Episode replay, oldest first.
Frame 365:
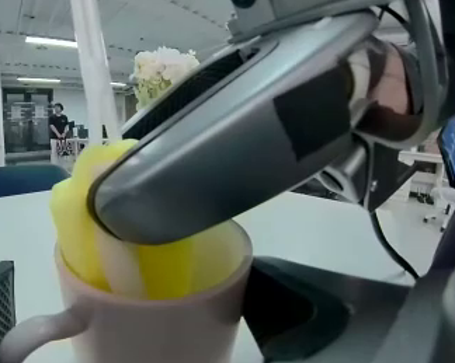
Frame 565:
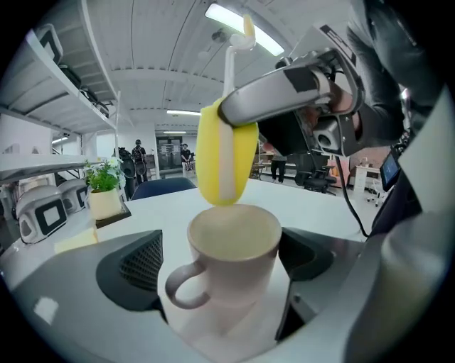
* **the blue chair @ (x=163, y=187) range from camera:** 0.49 m
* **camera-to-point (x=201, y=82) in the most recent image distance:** 1.98 m
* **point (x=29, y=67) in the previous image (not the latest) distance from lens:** 2.45 m
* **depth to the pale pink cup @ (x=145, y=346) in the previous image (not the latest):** 0.05 m
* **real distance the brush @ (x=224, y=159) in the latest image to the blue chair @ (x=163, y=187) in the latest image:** 0.50 m
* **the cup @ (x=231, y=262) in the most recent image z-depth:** 0.05 m
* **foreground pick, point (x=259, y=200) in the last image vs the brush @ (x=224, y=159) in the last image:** the brush @ (x=224, y=159) in the last image
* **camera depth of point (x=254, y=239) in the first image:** 0.30 m
